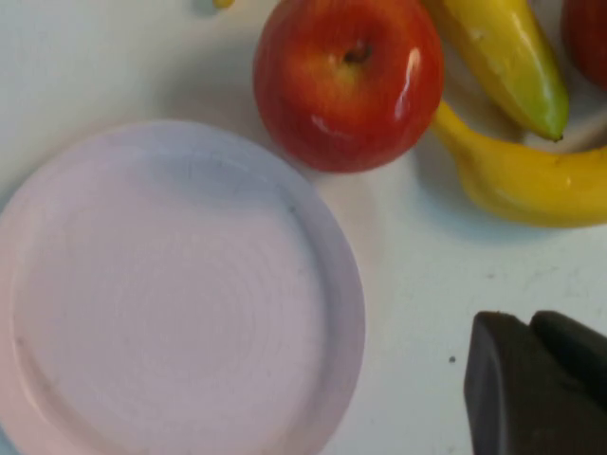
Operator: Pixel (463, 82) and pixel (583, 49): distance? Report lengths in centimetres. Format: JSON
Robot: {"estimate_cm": 6}
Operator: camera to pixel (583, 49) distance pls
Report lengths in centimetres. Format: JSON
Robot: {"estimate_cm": 26}
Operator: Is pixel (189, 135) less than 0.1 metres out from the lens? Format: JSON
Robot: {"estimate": false}
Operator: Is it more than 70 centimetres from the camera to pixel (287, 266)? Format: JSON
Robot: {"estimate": false}
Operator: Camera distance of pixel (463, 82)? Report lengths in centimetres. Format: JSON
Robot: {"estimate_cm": 30}
